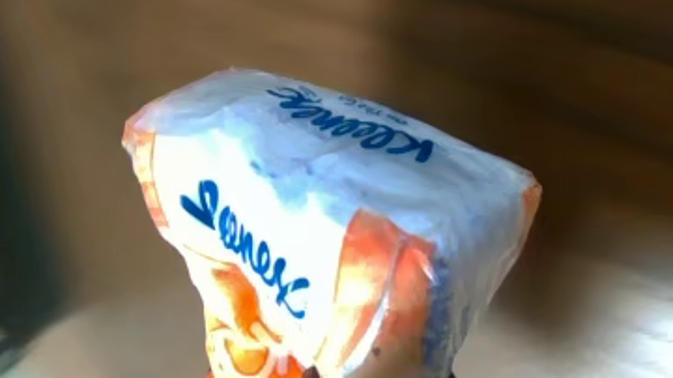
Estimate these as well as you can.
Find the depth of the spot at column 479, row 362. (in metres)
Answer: About 0.126 metres.
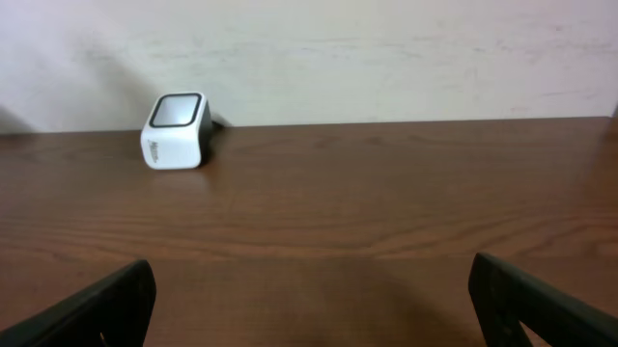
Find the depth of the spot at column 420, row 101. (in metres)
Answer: About 0.580 metres.
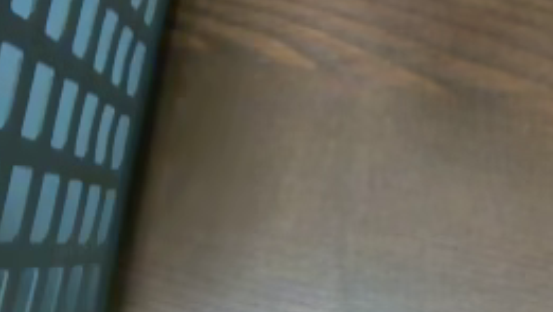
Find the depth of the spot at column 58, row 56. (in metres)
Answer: About 0.267 metres.
